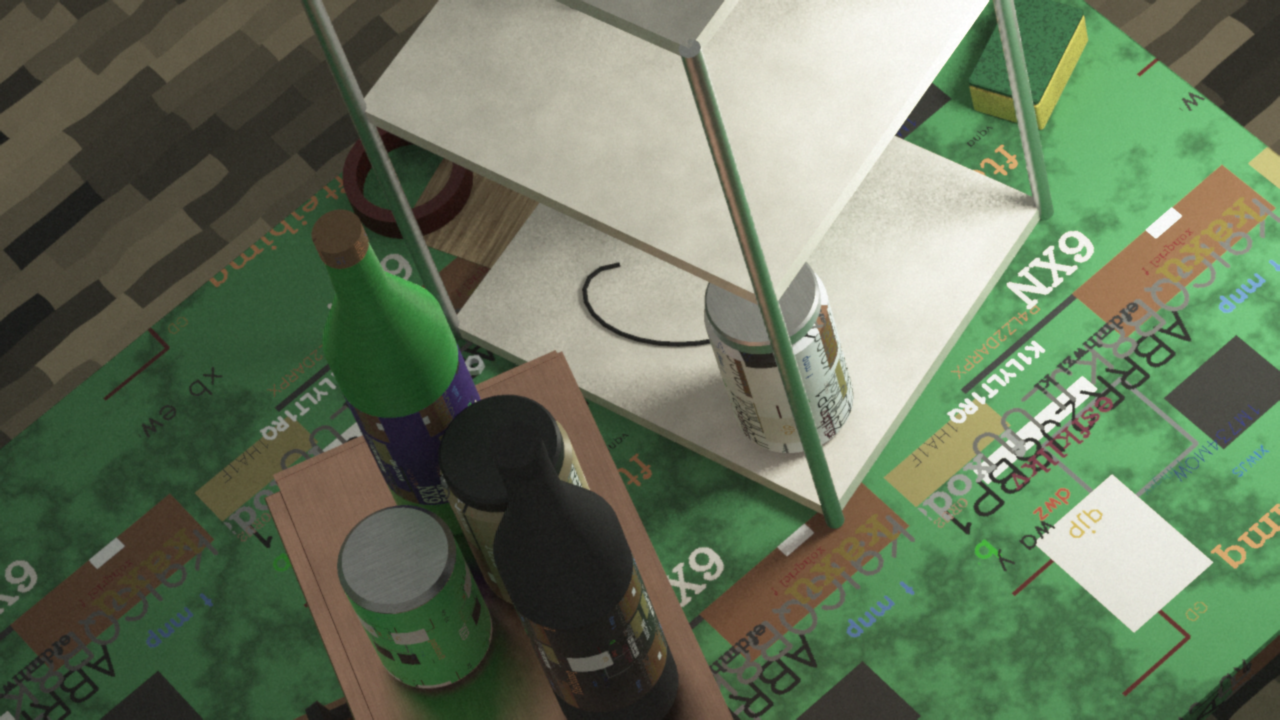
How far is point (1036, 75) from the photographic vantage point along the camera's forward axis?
124.90 inches

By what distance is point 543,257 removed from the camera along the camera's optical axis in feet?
10.502

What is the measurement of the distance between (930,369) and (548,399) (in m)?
0.445

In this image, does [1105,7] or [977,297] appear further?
[1105,7]

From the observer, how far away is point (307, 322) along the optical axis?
3.230 meters

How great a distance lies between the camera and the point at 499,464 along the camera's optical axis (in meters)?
2.365

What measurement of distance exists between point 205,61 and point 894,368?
1.352m

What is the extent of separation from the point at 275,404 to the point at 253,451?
4.2 cm

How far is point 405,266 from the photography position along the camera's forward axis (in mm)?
3239

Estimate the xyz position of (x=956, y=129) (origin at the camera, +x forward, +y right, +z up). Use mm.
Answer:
(3209, 238, 174)

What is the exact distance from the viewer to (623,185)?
9.407ft

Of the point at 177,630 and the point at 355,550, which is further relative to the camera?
the point at 177,630

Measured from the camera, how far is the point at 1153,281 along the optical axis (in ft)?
10.201

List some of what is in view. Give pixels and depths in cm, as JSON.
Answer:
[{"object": "jar", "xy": [760, 369], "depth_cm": 296.8}, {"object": "sponge", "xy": [1044, 55], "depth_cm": 318.0}]

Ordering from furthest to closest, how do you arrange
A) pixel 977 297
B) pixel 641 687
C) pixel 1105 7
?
1. pixel 1105 7
2. pixel 977 297
3. pixel 641 687

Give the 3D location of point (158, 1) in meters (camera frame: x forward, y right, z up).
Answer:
(4.308, -0.487, 0.363)

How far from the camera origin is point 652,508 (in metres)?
3.090

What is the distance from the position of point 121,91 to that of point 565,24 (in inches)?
54.85
